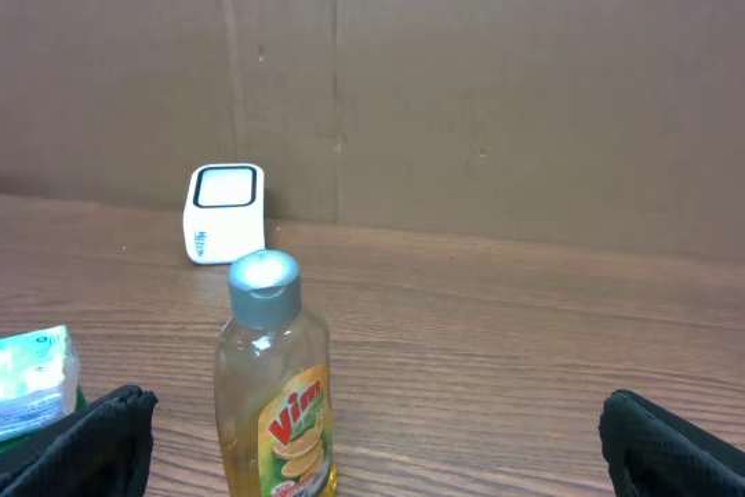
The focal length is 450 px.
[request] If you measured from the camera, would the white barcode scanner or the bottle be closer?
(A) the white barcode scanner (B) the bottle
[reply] (B)
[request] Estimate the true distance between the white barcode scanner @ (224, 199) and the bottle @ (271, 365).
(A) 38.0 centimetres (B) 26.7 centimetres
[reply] (A)
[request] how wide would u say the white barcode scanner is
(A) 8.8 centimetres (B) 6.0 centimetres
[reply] (A)
